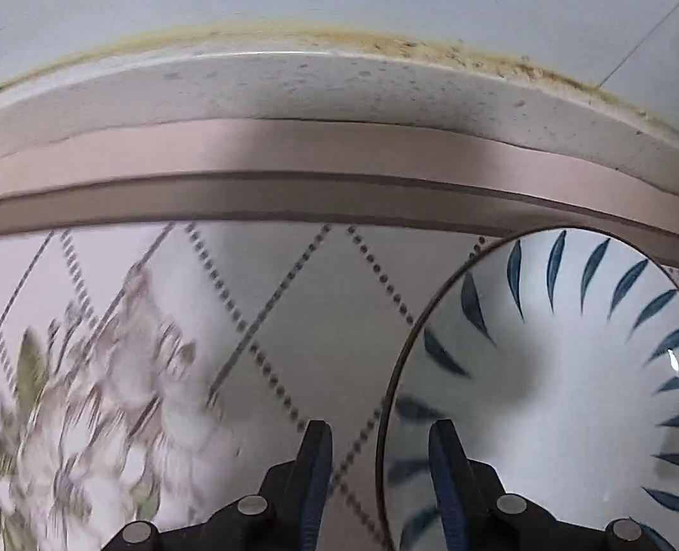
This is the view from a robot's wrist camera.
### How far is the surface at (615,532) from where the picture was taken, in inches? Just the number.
1.9

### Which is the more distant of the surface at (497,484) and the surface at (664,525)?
surface at (664,525)

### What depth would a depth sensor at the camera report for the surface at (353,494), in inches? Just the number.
5.0

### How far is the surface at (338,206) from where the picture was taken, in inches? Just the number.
6.4

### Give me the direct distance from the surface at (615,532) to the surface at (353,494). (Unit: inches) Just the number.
3.9

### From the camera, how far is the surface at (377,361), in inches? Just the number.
5.7

